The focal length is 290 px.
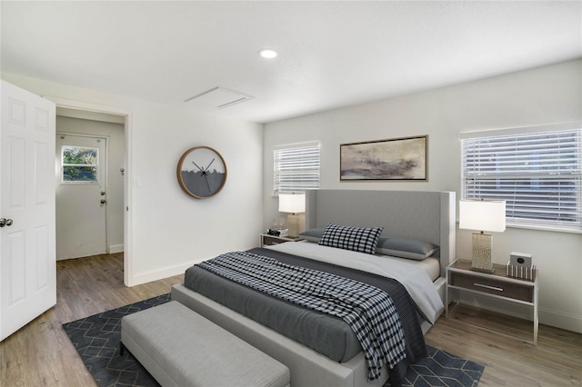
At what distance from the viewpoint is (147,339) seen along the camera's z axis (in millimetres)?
1880

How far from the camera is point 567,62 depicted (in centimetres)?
262

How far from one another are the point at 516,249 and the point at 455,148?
3.89 feet

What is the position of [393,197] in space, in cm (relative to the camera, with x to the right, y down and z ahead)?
(125, 5, 360)

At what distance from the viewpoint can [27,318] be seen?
272cm

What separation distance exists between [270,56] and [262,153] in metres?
2.93

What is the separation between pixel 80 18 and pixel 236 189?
128 inches

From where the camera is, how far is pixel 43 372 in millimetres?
2059

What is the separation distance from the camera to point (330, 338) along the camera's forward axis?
164 centimetres

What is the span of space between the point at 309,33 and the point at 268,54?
49 centimetres

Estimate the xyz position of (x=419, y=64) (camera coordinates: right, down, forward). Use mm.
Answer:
(1184, -1184, 2703)

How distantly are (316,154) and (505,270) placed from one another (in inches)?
111

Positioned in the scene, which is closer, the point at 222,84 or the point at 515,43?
the point at 515,43

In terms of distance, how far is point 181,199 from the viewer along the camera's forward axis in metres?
4.29

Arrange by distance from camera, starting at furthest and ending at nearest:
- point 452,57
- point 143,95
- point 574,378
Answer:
point 143,95, point 452,57, point 574,378

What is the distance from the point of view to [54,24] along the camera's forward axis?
205 centimetres

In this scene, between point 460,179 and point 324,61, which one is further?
point 460,179

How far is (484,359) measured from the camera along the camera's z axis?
2236 millimetres

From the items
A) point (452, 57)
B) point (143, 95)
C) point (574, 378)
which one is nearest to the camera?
point (574, 378)

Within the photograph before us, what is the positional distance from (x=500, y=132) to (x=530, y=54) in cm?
72

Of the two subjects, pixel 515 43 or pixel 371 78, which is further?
pixel 371 78

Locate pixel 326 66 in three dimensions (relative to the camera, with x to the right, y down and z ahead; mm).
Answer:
(337, -1189, 2752)

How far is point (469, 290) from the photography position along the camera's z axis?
2.74 m
